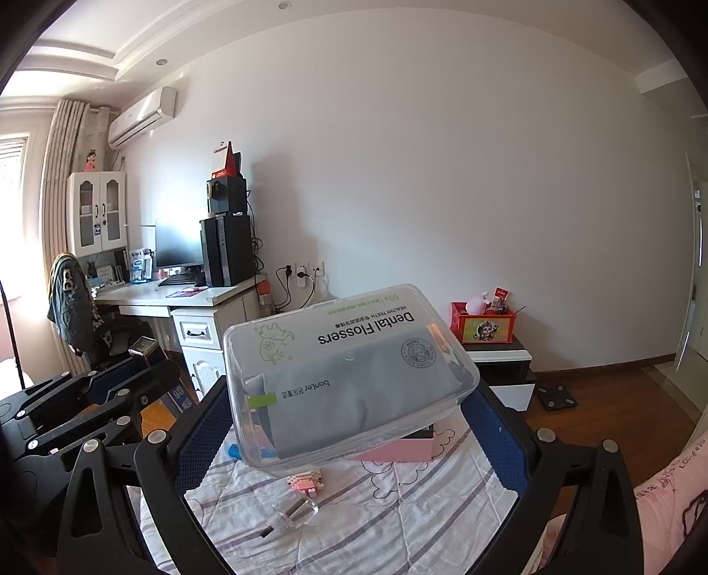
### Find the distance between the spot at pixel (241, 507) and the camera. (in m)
about 0.24 m

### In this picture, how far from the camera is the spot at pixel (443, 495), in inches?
about 10 in

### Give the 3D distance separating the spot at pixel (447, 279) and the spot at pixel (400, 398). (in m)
about 1.45 m

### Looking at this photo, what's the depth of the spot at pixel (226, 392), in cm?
about 9 cm

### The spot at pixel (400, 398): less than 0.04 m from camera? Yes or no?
no

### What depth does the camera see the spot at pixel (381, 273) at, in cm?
about 149 cm

